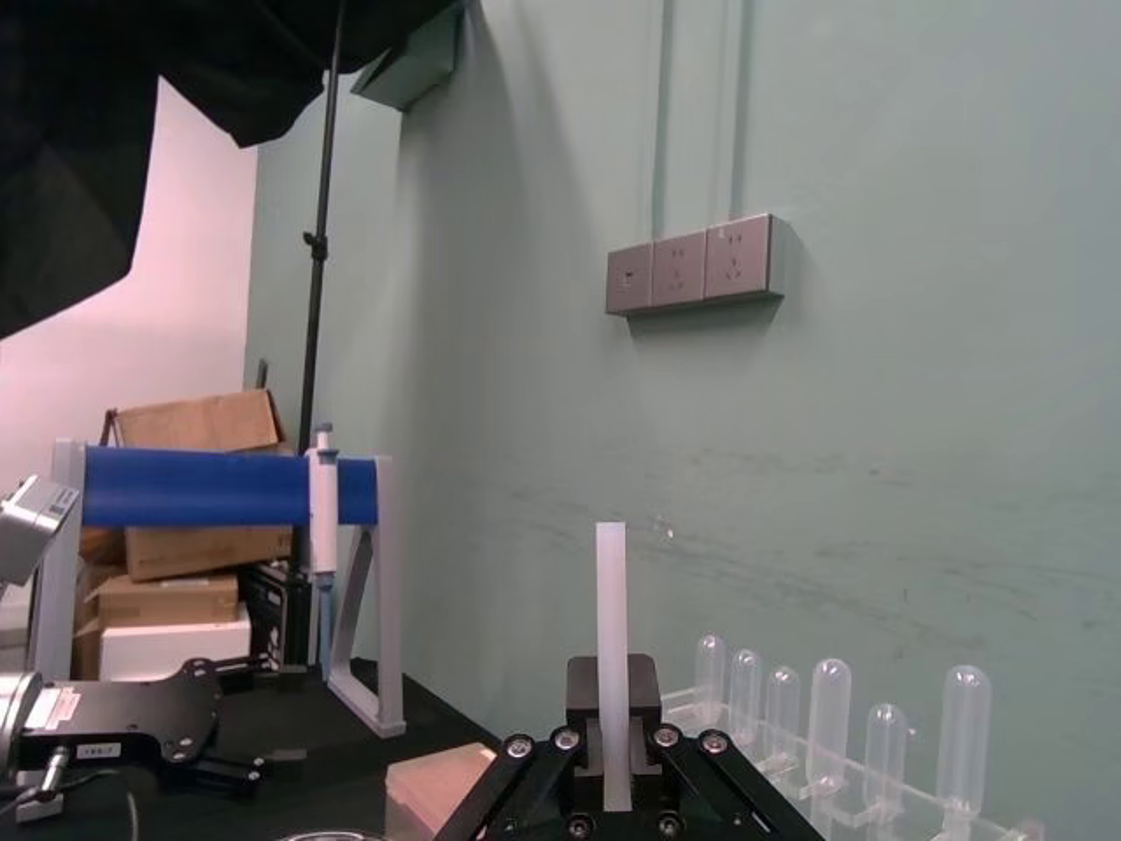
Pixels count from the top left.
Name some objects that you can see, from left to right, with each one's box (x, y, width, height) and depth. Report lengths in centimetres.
- black softbox: [0, 0, 455, 338], 113.9 cm
- cardboard box: [86, 575, 152, 52], 158.4 cm
- white box: [100, 603, 150, 79], 151.9 cm
- cardboard box: [107, 389, 186, 193], 174.0 cm
- black light stand: [296, 0, 51, 454], 114.7 cm
- cardboard box: [385, 743, 111, 98], 48.4 cm
- gray wall socket: [652, 231, 54, 76], 85.9 cm
- clear test tube rack: [662, 636, 382, 205], 26.8 cm
- clear plastic test tube: [694, 634, 33, 93], 33.0 cm
- clear plastic test tube: [729, 648, 33, 100], 31.0 cm
- clear plastic test tube: [764, 666, 36, 96], 29.4 cm
- clear plastic test tube: [806, 659, 45, 135], 27.0 cm
- clear plastic test tube: [864, 703, 43, 119], 25.3 cm
- clear plastic test tube: [935, 666, 56, 173], 24.2 cm

